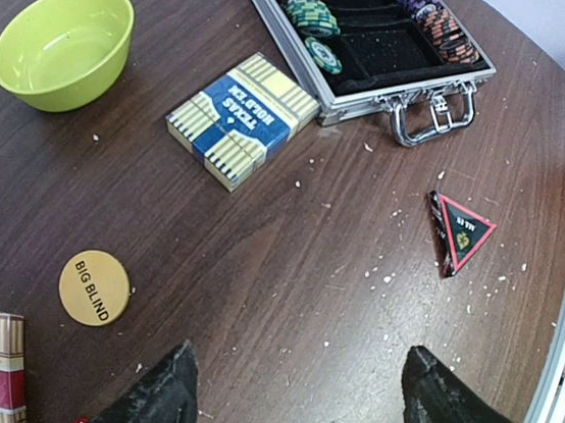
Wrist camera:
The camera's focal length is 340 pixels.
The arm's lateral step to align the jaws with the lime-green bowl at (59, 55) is 7.8 inches to the left.
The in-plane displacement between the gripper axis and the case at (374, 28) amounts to 2.9 inches to the right and 4.1 inches up.
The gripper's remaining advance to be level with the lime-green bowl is 7.2 inches.
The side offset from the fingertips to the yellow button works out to 5.0 inches to the left.
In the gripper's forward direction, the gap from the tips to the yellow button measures 3.0 inches.
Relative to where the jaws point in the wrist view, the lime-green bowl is 3.7 inches up.
